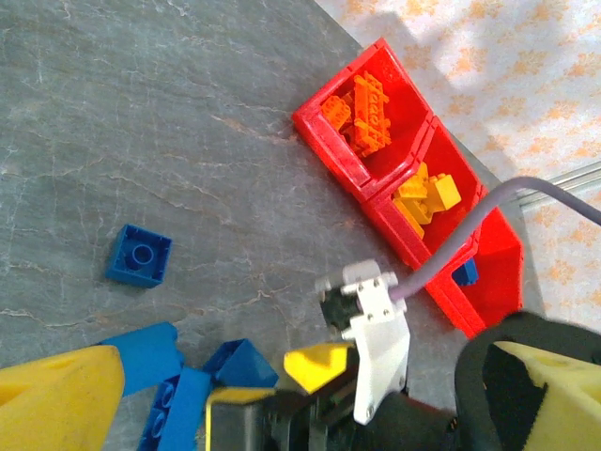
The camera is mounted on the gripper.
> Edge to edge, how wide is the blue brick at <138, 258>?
About 3.4 centimeters.
